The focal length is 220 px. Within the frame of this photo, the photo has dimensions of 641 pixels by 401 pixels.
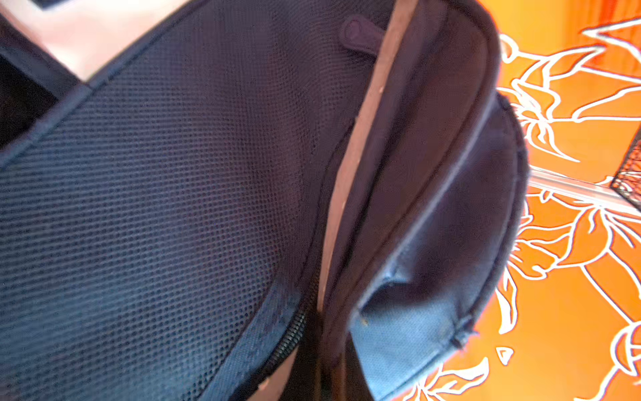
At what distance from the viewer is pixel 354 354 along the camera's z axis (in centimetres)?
6.9

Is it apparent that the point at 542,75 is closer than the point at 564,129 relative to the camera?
Yes

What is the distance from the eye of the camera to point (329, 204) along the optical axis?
0.116 metres

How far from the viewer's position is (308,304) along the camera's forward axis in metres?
0.115

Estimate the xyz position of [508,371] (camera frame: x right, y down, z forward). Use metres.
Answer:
(0.470, 0.426, 0.573)

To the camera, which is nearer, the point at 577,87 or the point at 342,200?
the point at 342,200

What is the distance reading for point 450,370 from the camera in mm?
648

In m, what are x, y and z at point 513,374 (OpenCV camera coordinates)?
(0.477, 0.427, 0.565)

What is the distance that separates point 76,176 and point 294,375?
11.2 cm

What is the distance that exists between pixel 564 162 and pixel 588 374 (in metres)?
0.445

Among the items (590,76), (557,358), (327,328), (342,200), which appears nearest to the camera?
(327,328)

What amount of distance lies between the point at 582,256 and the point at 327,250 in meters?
0.789

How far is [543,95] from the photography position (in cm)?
40.6

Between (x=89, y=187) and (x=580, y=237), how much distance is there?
88.1cm

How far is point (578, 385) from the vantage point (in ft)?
1.634

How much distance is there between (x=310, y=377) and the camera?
0.202 feet

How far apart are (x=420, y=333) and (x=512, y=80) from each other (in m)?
0.504

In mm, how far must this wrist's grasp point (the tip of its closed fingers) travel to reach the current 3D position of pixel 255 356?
48

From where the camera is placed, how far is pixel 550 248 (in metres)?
0.591

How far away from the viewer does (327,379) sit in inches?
2.70

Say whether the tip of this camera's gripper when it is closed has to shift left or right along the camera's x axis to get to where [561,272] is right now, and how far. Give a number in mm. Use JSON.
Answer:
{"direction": "right", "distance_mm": 597}

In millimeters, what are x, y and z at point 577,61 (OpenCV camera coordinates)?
(368, -180, 325)

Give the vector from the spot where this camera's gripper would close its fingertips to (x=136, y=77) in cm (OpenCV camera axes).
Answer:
(-8.7, -10.1, 1.1)

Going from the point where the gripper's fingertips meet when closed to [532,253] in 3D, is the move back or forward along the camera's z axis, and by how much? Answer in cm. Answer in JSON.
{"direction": "forward", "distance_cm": 51.5}

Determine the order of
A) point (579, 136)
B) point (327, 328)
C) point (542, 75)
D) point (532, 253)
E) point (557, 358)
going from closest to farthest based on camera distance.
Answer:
1. point (327, 328)
2. point (542, 75)
3. point (579, 136)
4. point (557, 358)
5. point (532, 253)

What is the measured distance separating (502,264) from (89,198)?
0.167 metres

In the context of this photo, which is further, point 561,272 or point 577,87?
point 561,272
